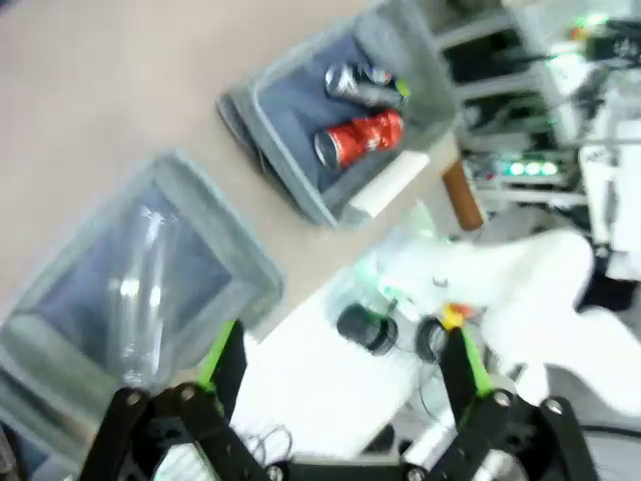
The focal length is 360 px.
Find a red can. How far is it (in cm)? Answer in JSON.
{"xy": [342, 144], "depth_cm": 45.4}
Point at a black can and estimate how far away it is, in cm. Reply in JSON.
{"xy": [373, 87], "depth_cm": 47.1}
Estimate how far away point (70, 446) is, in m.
0.31
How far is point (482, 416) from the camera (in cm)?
8.7
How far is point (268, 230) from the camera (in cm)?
48.5
